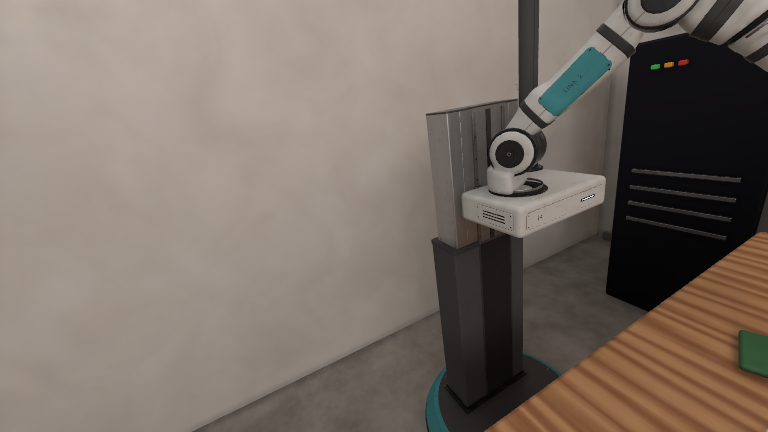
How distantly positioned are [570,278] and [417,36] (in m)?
1.906

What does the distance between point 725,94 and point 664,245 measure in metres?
0.744

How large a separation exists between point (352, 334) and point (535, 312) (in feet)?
3.780

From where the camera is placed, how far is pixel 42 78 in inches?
39.22

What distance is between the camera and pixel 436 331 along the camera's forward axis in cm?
188.4

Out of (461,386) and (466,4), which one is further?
(466,4)

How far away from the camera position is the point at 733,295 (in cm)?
78.9

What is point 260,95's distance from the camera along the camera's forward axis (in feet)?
4.225

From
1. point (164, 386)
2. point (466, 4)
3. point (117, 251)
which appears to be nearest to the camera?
point (117, 251)

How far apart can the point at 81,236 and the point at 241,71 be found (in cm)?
87.4

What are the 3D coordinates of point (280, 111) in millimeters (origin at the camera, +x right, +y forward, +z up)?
(-458, 1337, 463)

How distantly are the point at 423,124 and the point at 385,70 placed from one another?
0.347 metres

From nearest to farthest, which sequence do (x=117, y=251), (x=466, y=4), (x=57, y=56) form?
(x=57, y=56) → (x=117, y=251) → (x=466, y=4)

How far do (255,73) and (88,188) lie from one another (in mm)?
755

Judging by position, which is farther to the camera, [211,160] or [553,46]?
[553,46]

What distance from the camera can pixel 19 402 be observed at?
3.837 ft

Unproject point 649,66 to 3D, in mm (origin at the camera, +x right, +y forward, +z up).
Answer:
(1266, 1440, 713)

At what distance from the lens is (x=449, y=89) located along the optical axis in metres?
1.693

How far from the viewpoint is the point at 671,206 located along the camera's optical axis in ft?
4.979

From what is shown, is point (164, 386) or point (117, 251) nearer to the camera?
point (117, 251)

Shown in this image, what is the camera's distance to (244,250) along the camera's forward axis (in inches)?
55.42

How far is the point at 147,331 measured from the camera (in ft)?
4.291

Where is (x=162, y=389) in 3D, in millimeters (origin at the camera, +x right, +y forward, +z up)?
(-1021, 1391, -799)
